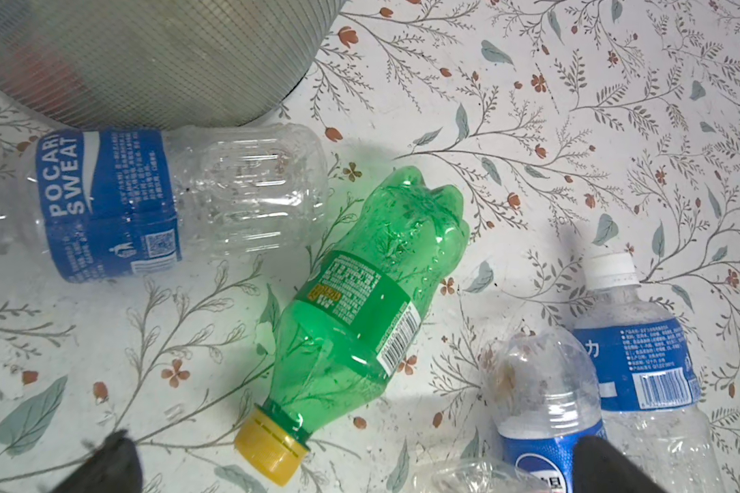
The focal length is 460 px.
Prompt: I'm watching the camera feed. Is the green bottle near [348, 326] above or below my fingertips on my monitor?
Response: above

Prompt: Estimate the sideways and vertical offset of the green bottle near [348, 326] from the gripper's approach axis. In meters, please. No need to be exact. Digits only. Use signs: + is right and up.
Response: [-0.01, -0.05]

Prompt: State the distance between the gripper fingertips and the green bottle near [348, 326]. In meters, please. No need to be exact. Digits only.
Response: 0.11

